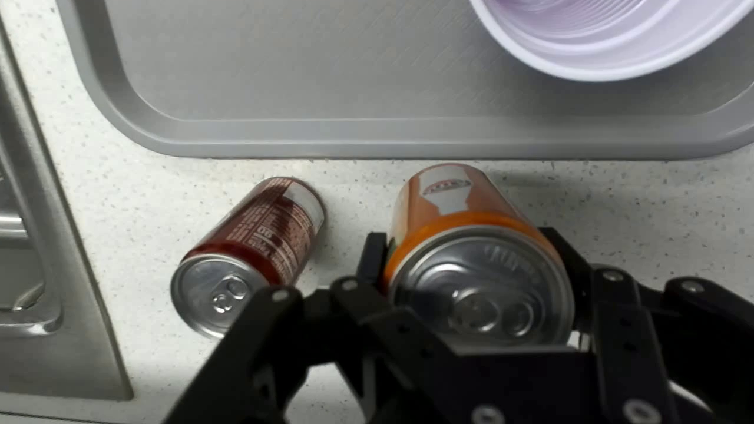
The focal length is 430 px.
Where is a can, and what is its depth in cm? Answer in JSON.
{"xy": [250, 255], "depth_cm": 20.7}
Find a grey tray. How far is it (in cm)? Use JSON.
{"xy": [228, 78], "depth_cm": 26.8}
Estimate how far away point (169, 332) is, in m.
0.37
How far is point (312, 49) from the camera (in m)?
0.25
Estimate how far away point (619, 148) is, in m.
0.24
